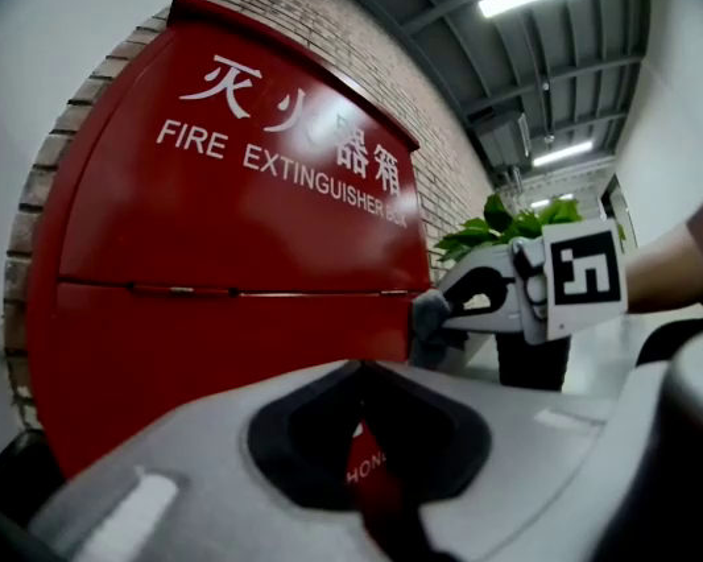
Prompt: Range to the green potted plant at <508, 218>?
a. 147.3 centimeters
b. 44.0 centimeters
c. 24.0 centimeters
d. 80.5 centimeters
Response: b. 44.0 centimeters

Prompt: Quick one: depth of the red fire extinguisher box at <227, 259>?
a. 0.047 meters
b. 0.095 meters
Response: b. 0.095 meters

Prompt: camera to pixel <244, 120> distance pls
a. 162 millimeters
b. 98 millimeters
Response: b. 98 millimeters

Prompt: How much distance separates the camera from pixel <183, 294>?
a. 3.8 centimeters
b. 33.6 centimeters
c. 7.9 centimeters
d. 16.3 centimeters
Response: c. 7.9 centimeters

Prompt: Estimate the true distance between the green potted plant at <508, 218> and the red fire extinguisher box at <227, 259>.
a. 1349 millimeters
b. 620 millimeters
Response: b. 620 millimeters

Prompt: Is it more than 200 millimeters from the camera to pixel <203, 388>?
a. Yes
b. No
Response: b. No

